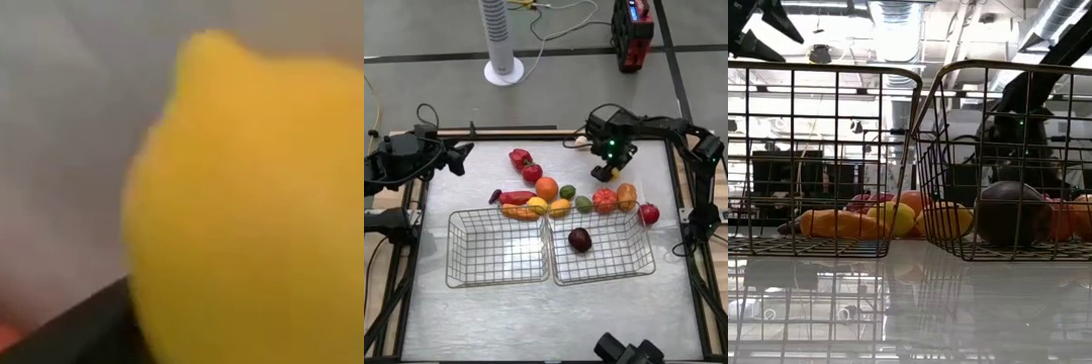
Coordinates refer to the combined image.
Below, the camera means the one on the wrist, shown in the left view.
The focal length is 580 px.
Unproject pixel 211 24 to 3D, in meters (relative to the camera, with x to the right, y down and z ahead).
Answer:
(0.006, -0.028, 0.105)

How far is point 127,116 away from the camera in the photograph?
0.117 m

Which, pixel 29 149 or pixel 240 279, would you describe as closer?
pixel 240 279

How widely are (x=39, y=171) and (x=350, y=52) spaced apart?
6.9 cm

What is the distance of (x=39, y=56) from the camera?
11.5 cm

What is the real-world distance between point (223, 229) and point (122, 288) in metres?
0.021

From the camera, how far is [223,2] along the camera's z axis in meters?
0.102

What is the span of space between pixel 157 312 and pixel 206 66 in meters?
0.040

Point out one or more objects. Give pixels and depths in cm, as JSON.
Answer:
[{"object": "yellow lemon", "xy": [305, 255], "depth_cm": 8.5}]

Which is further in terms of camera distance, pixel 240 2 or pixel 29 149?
pixel 29 149

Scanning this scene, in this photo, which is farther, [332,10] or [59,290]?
[59,290]

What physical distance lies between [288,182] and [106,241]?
6.1 cm

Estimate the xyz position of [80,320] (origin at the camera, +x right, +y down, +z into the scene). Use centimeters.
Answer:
(-1.4, 1.9, 8.3)

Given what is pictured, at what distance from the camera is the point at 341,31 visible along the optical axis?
0.100 metres

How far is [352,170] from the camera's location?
86 mm

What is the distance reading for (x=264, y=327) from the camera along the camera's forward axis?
89mm

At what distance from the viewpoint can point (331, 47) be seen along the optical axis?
102mm

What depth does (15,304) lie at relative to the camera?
149 millimetres
